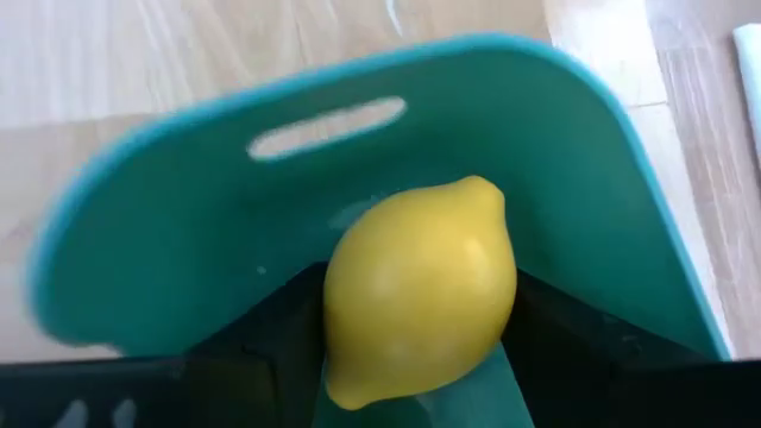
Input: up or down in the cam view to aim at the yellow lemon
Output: The gripper should go up.
